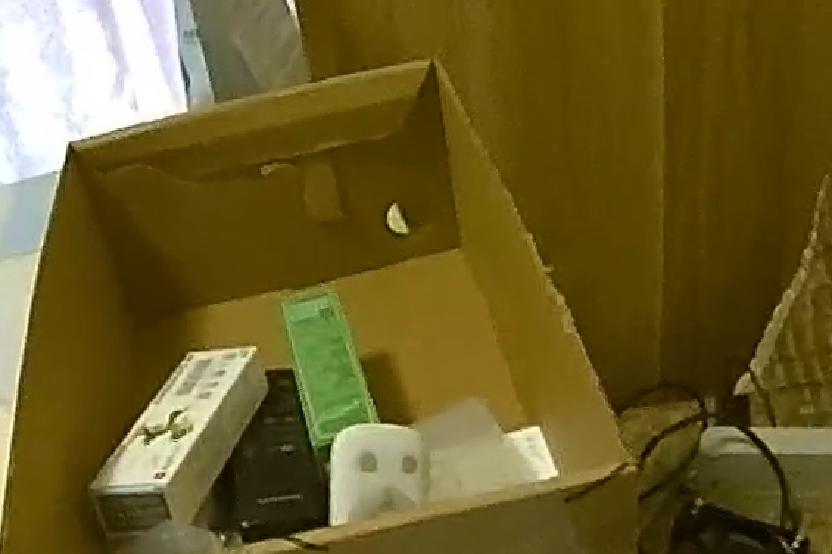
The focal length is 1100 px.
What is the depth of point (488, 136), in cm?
90.3
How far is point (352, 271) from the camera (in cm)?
65.6
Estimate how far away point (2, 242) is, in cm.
76.2
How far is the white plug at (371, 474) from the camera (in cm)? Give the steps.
Real size ≈ 3.9 cm
Endpoints: (330, 474), (427, 474)
Apparent size = 427 - 330 = 97 px
Distance from the camera = focal length × real size / apparent size = 1100 × 3.9 / 97 = 44.2 cm
